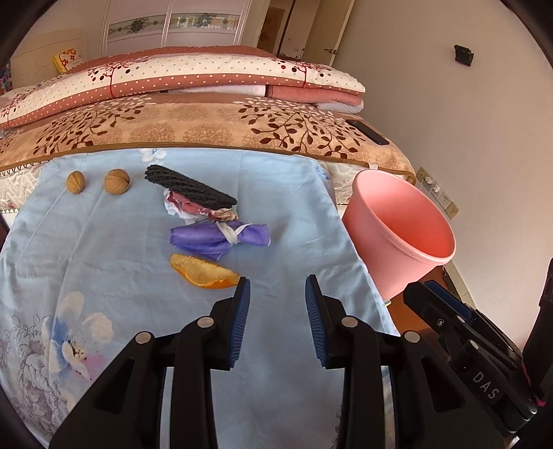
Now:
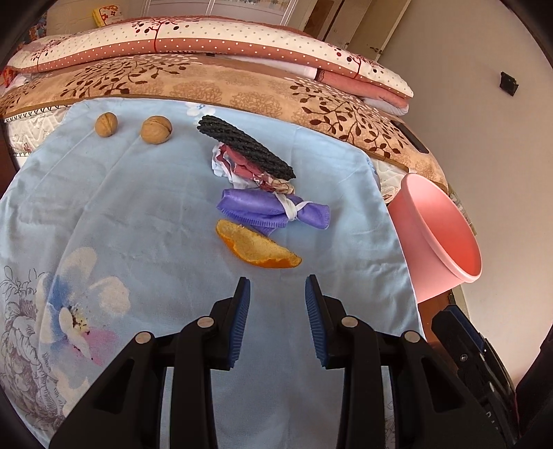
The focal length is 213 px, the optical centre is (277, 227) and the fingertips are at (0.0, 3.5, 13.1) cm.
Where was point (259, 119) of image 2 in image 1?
[206, 152]
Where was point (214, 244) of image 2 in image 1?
[173, 275]
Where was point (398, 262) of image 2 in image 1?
[351, 262]
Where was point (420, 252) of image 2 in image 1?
[379, 247]
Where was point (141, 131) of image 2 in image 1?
[104, 185]
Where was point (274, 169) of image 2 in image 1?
[207, 204]
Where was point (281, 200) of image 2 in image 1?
[222, 228]
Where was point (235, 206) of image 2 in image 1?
[182, 241]
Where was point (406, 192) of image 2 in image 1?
[357, 191]
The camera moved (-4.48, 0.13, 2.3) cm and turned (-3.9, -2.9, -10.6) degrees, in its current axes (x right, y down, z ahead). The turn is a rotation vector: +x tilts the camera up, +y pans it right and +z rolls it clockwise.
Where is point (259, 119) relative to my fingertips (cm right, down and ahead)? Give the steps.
Match in image 1: (206, 152)
Lens distortion: too large to triangulate
Estimated depth ≈ 28.1 cm
Right of the camera ≈ -2.7 cm
Down from the camera ≈ -15.8 cm
Offset = (right, down, depth) - fingertips = (-2.7, -15.8, 28.1) - (0.0, 3.5, 13.1) = (-2.7, -19.3, 15.0) cm
Is that point where the fingertips would close? no
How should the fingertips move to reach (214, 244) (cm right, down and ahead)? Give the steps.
Match in image 1: (173, 275)
Lens distortion: too large to triangulate
Estimated depth ≈ 16.4 cm
Right of the camera = (x - centre x) × depth / focal length = (214 - 277) × 16.4 / 213 = -4.9 cm
Down from the camera = (y - centre y) × depth / focal length = (244 - 227) × 16.4 / 213 = 1.3 cm
Offset = (right, down, depth) - fingertips = (-4.9, 1.3, 16.4) - (0.0, 3.5, 13.1) = (-4.9, -2.2, 3.3) cm
Is that point where the fingertips would close? no
